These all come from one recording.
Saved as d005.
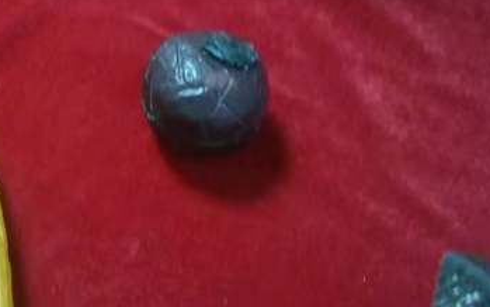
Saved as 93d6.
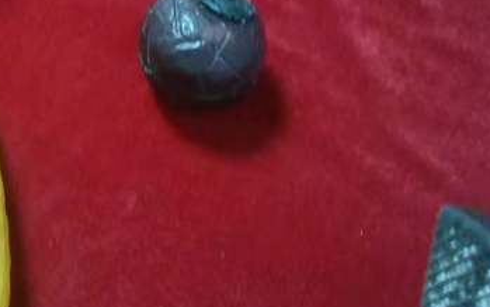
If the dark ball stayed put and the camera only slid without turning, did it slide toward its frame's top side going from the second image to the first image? yes
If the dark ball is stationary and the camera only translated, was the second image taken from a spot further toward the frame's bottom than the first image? yes
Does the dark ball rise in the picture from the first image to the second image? yes
